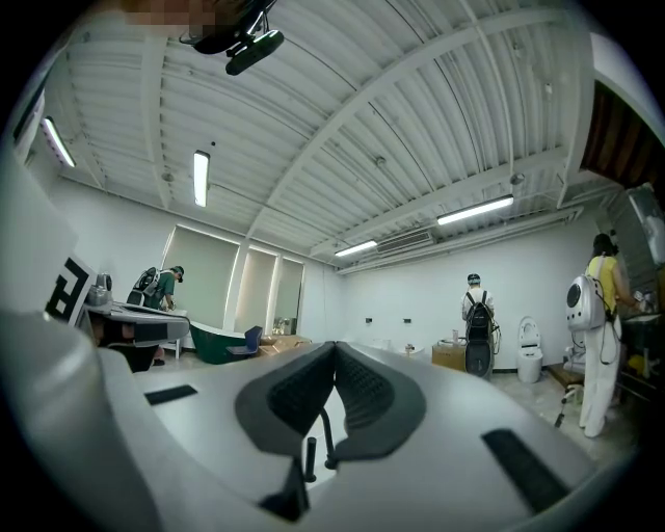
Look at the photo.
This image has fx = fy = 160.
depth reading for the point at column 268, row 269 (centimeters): 392
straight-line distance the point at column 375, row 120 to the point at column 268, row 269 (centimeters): 384
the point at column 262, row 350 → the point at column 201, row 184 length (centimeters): 267
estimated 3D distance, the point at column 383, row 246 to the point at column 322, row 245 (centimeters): 154
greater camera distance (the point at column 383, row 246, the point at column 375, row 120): point at column 383, row 246
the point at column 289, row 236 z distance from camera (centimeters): 383
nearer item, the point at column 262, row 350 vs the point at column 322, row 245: point at column 262, row 350
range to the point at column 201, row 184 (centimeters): 161
